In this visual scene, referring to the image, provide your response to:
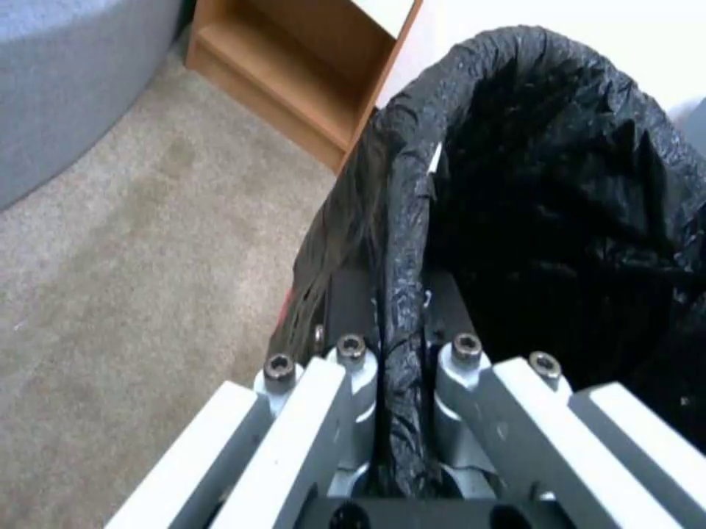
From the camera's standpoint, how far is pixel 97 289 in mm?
452

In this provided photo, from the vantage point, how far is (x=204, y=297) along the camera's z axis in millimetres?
528

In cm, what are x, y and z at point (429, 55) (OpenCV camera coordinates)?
(22.2, -44.7, 103.9)

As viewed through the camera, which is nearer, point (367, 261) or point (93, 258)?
point (367, 261)

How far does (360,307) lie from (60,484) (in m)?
0.406

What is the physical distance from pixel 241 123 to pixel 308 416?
0.793 meters

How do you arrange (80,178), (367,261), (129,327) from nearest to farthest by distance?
(367,261), (129,327), (80,178)

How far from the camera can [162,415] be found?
1.380 feet

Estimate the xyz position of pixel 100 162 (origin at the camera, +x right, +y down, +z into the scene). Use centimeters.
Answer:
(-38.6, -11.5, 54.8)

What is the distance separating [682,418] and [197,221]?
1.960 ft

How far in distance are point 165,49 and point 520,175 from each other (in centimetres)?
75.3

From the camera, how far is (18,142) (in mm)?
412

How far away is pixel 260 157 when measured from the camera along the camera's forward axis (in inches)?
29.98

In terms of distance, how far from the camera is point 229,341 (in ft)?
1.682

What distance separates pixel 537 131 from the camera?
186 millimetres

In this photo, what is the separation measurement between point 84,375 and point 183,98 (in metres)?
0.475

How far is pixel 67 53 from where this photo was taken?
419 mm

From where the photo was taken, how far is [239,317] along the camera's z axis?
1.775 feet

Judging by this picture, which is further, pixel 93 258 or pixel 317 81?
pixel 317 81

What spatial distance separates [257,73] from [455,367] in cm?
82.5

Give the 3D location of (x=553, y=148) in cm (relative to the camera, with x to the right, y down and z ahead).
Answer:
(10.8, -4.6, 19.3)

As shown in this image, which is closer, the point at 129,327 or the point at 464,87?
the point at 464,87

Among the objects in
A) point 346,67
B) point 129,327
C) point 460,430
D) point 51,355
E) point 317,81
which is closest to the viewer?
point 460,430
